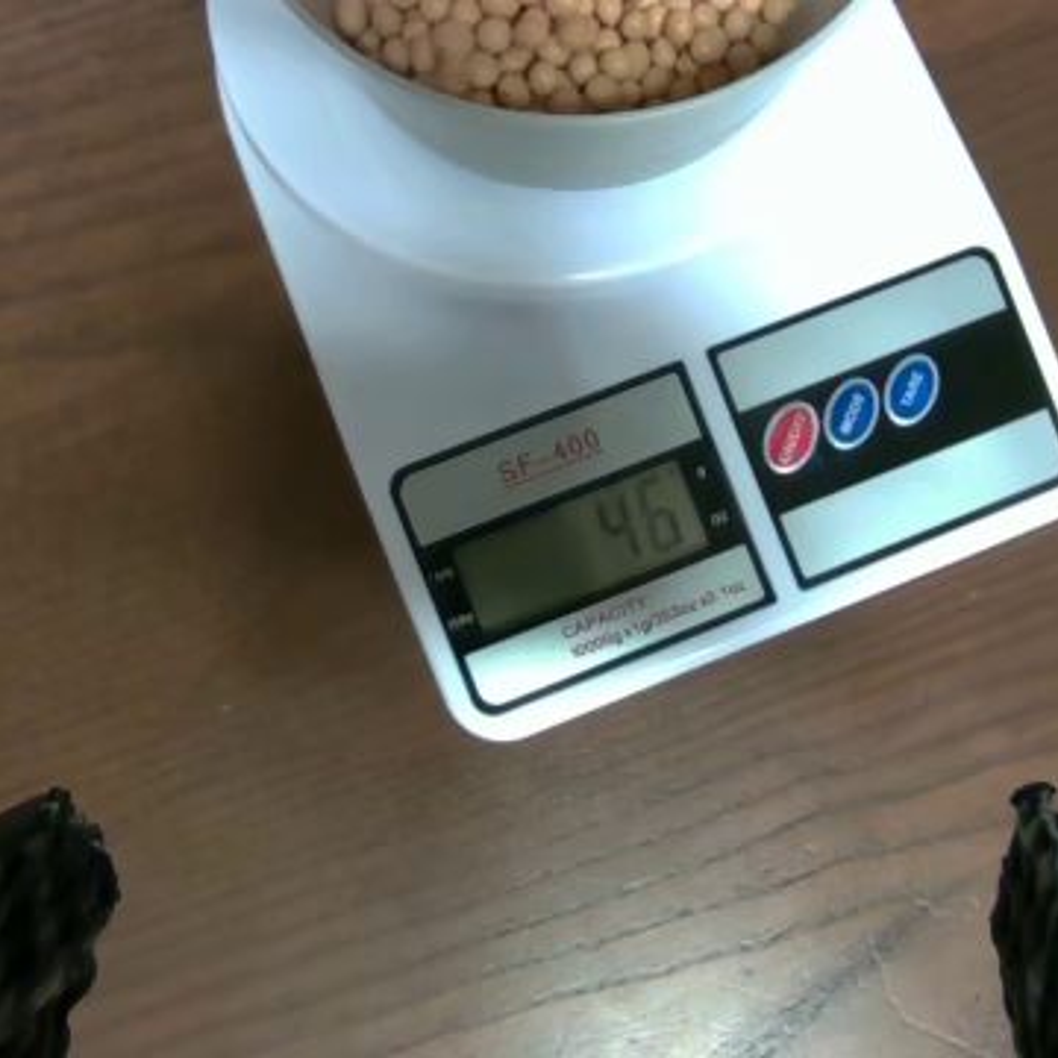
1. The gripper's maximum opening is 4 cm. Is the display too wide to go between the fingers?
No.
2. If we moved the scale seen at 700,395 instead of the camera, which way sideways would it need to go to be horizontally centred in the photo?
Left.
